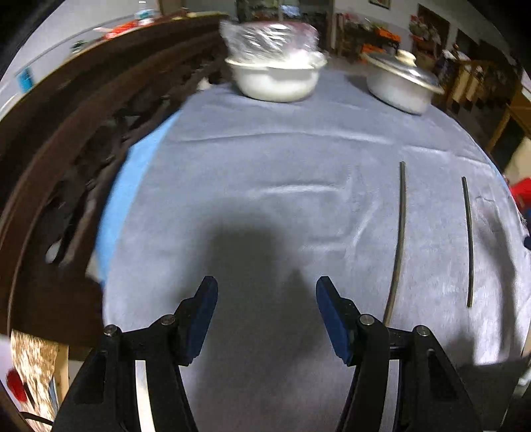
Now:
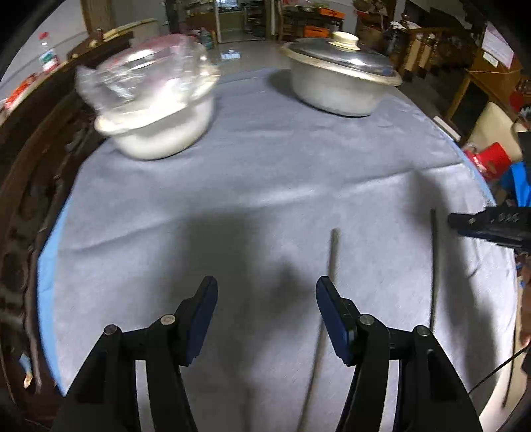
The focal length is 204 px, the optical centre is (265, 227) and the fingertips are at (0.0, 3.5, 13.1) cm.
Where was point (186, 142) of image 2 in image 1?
[299, 95]
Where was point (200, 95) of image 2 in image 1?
[317, 67]
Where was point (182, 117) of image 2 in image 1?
[303, 75]
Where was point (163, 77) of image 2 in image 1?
[296, 46]
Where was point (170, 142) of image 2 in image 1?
[289, 90]
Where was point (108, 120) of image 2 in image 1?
[249, 59]
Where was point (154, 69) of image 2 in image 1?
[291, 39]
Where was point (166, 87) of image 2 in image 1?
[299, 53]
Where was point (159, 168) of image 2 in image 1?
[276, 107]
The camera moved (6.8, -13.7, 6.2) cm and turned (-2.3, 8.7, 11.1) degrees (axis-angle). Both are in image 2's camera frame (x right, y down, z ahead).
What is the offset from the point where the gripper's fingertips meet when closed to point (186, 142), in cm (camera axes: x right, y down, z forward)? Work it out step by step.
Match in image 1: (299, 95)
Lens distortion: too large to triangulate
Depth by eye ≈ 23.7 cm
Right of the camera ≈ -10.4 cm
Down from the camera ≈ -11.2 cm
Offset = (right, down, depth) − fingertips = (-10.4, -11.2, 23.7) − (0.0, 3.5, 13.1) = (-10.4, -14.7, 10.6) cm
Would closing now pinch that exact spot? no
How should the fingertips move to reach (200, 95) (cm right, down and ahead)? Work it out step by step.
Match in image 1: (317, 67)
Lens distortion: too large to triangulate
Depth by eye ≈ 19.3 cm
Right of the camera ≈ -7.5 cm
Down from the camera ≈ -15.4 cm
Offset = (right, down, depth) − fingertips = (-7.5, -15.4, 19.3) − (0.0, 3.5, 13.1) = (-7.5, -18.9, 6.2) cm
Would closing now pinch that exact spot? no
